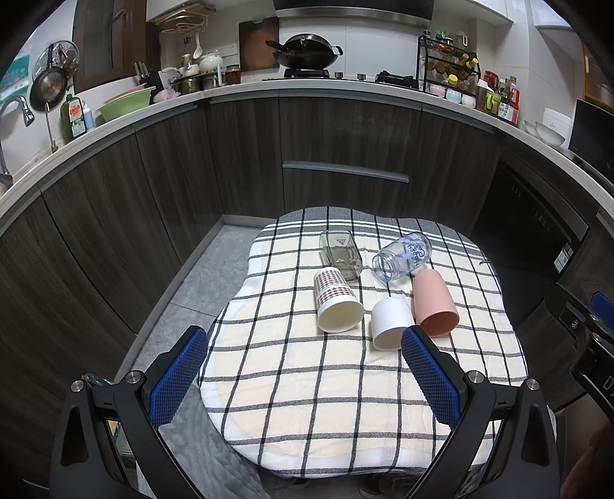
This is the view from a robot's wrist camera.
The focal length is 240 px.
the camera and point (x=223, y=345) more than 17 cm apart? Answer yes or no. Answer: yes
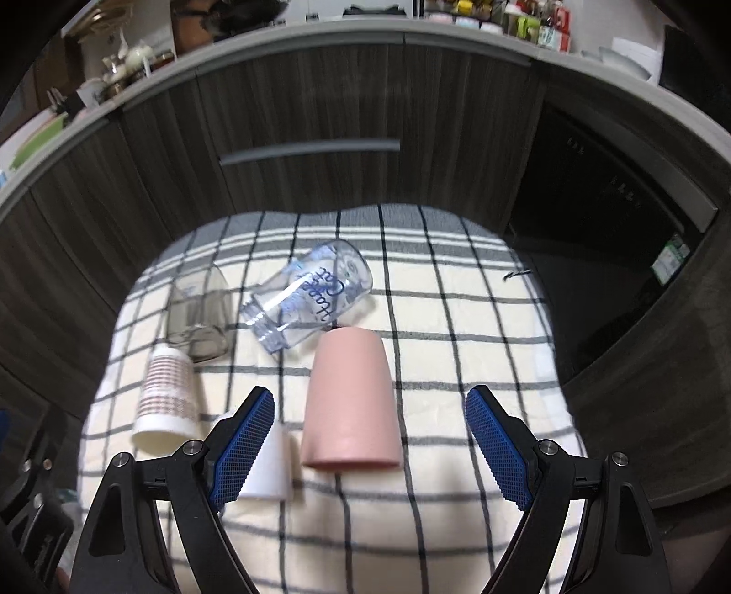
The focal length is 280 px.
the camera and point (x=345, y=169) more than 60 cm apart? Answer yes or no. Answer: yes
